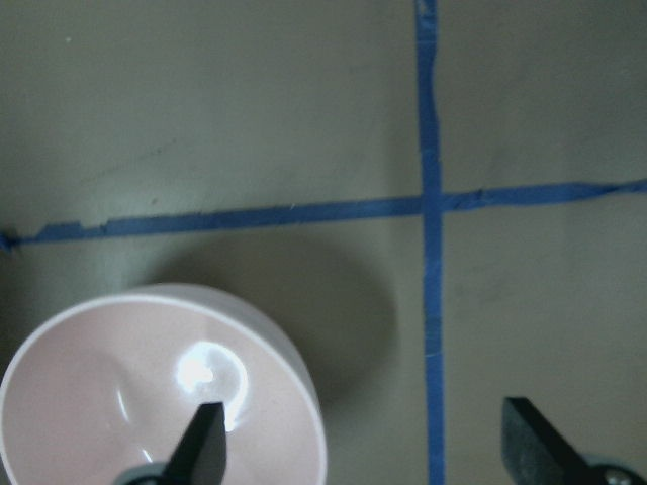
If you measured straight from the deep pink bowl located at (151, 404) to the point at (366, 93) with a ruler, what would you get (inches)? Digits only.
8.3

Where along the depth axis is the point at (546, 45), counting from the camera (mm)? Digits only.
216

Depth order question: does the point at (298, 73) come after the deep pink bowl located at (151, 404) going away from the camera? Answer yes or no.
no

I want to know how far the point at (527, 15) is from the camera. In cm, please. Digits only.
21.3

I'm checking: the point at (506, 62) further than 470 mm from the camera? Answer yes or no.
no

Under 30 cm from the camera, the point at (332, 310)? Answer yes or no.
yes

